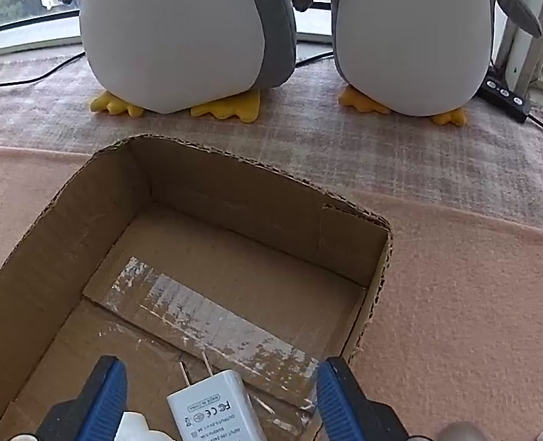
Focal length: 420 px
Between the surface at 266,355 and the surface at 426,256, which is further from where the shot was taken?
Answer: surface at 426,256
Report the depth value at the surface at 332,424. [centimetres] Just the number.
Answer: 9.7
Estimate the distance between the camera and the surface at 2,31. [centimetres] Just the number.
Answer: 45.0
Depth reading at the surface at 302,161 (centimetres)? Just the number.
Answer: 29.7
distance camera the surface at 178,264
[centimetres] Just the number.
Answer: 24.5
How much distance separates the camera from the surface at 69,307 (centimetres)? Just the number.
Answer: 23.0
